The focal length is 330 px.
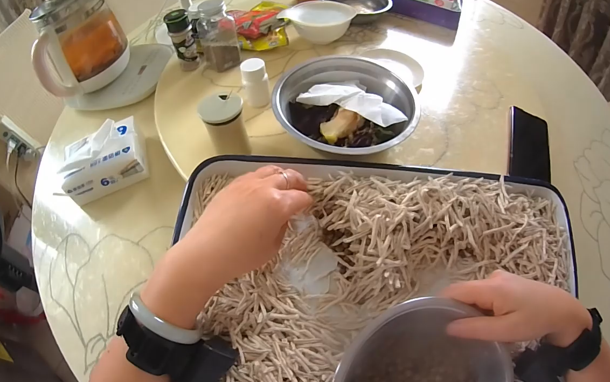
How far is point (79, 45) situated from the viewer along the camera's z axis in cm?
46.1

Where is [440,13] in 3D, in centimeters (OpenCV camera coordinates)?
(28.7, -35.8, 56.5)

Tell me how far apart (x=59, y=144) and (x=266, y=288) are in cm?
50.6

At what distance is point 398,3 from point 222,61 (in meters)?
0.380

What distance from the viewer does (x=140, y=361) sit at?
215 millimetres

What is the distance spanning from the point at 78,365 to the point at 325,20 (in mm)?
624

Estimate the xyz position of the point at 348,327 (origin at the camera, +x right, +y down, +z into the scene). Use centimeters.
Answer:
(4.4, 13.0, 29.7)

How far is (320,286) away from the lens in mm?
320

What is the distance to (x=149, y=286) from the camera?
0.238 meters

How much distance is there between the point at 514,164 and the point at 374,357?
0.309 meters

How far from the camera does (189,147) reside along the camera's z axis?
0.425m

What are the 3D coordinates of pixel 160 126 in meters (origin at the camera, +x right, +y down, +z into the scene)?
(-0.213, -0.097, 0.450)

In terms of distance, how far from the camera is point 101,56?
48.8 cm

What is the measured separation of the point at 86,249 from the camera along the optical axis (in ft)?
1.249

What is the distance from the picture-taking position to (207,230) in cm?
25.0

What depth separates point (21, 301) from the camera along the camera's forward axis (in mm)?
801

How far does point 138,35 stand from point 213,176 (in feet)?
1.867

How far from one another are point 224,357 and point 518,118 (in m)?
0.504
